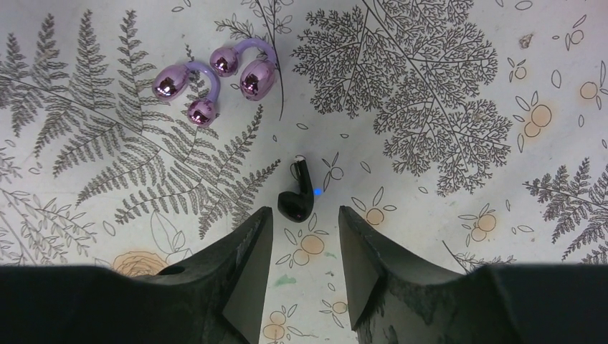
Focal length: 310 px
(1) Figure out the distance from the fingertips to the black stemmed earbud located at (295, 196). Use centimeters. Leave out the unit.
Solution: 1.1
